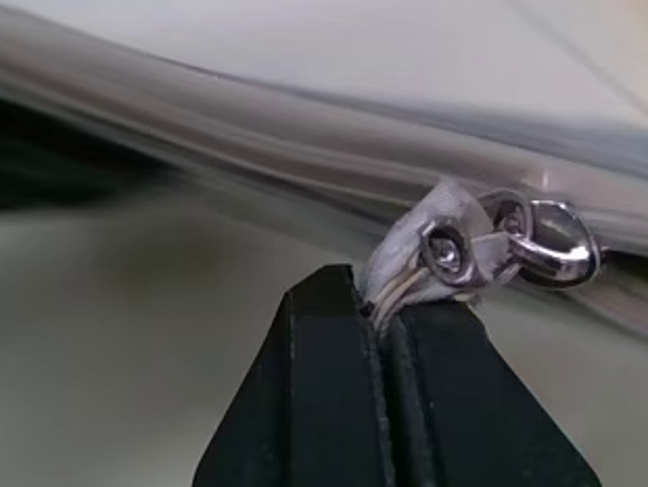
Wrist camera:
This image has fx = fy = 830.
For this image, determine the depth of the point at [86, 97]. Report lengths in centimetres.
9.1cm.
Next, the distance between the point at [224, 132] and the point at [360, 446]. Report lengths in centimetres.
3.6cm.
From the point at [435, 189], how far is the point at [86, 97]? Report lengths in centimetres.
4.0cm.
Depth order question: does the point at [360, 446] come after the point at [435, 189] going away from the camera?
No.
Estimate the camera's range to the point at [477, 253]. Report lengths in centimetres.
8.7cm.
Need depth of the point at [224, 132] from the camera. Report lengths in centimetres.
8.5cm.
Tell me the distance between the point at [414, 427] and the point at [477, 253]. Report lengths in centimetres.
2.5cm.
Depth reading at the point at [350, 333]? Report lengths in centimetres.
7.6cm.
